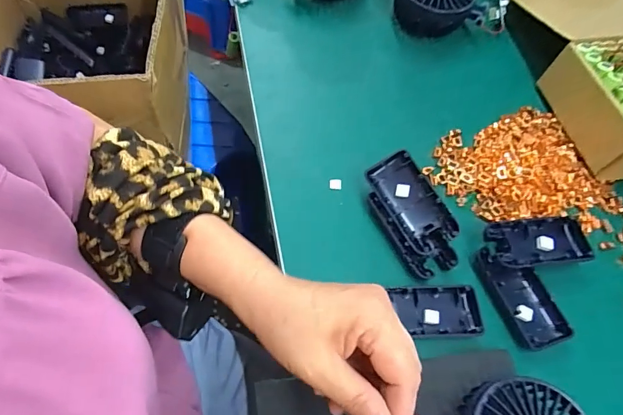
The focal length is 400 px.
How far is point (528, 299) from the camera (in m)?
0.345
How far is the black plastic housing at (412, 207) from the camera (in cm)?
37.0
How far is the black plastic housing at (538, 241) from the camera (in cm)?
36.3
